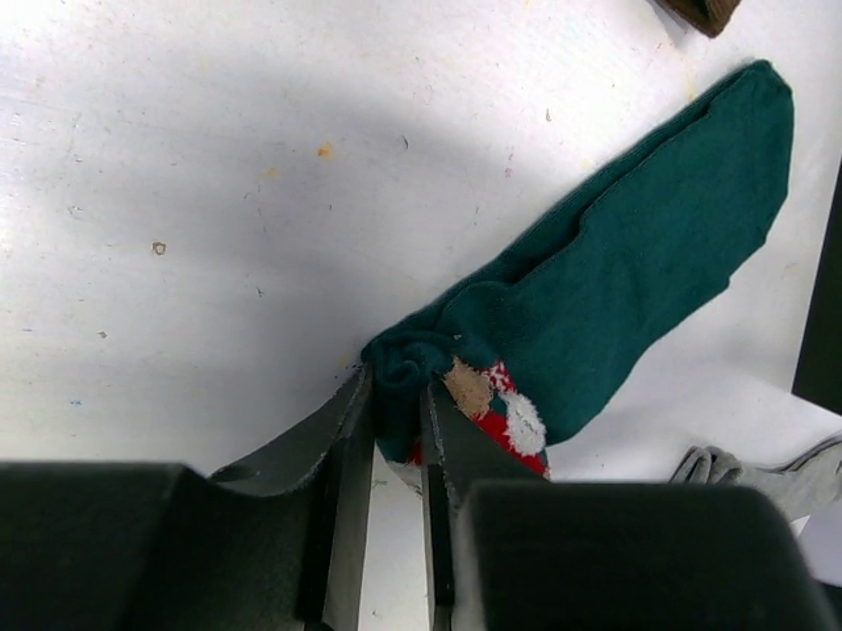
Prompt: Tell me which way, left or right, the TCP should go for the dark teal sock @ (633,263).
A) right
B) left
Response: A

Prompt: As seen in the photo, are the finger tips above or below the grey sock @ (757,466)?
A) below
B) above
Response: B

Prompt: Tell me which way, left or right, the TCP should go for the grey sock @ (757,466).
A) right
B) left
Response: A

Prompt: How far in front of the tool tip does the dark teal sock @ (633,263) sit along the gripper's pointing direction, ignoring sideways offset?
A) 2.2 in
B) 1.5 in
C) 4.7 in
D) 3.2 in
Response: A

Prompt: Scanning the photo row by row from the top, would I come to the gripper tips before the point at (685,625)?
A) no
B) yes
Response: B

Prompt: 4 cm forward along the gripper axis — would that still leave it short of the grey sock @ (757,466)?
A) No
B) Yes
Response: B

